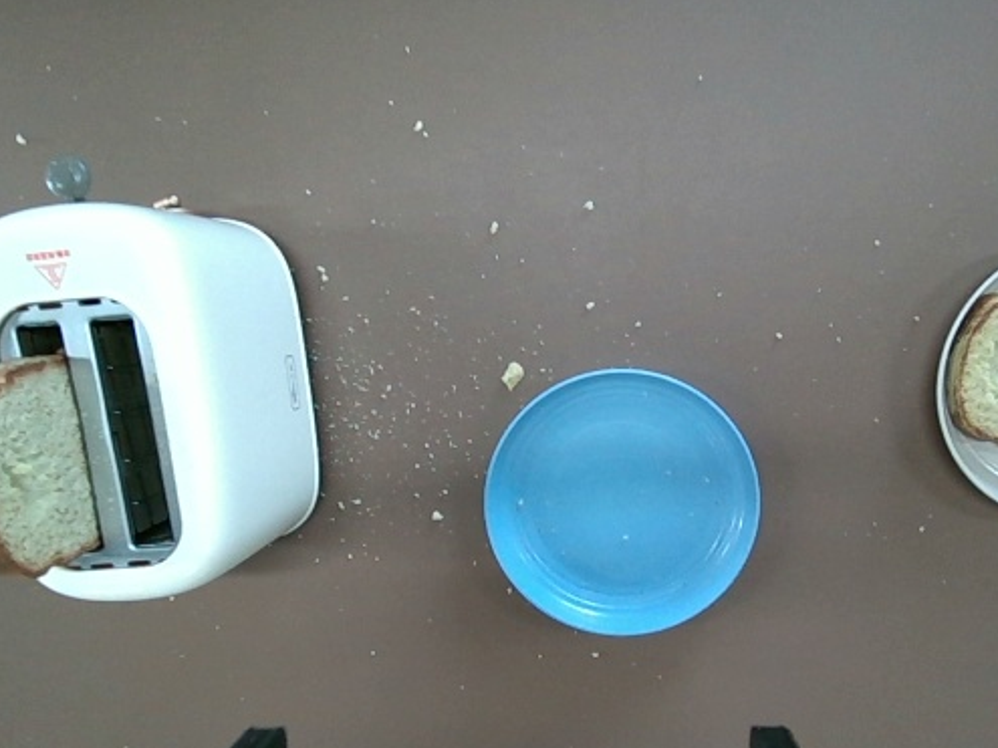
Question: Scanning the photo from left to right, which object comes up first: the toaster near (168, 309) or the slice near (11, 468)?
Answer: the slice

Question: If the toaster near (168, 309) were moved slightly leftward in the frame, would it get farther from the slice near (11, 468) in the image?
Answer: no

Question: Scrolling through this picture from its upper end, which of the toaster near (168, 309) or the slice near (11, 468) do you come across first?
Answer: the toaster

